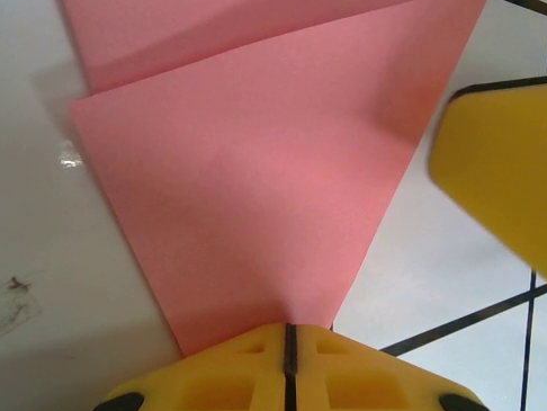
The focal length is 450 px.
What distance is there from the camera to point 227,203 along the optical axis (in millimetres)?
85

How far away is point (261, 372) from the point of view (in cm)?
7.1

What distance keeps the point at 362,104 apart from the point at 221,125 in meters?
0.04

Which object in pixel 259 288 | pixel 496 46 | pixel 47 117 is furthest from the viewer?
pixel 496 46

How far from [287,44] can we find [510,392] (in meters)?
0.15

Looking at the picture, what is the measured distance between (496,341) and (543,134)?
0.377 ft

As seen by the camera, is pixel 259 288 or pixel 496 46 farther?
pixel 496 46

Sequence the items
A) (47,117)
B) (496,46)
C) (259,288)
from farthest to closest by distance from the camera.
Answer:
1. (496,46)
2. (259,288)
3. (47,117)

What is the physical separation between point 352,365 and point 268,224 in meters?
0.03

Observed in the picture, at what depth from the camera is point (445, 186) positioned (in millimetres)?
73

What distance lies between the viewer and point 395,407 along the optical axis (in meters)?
0.07

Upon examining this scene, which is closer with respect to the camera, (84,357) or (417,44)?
(84,357)

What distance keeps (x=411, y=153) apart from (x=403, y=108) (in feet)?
0.04

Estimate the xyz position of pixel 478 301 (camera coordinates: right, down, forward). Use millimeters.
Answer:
(66, 31, 142)

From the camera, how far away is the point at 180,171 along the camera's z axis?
0.08 m

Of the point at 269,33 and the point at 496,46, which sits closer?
the point at 269,33

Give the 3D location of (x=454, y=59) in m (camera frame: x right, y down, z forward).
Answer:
(0.050, -0.040, 0.119)

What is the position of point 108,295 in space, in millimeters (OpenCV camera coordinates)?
(-28, 15, 76)

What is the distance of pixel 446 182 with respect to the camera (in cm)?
7.3

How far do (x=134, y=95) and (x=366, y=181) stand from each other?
5.7 centimetres

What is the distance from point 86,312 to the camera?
0.07 meters

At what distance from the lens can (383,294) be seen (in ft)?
0.38

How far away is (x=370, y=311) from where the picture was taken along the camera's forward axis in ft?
0.37
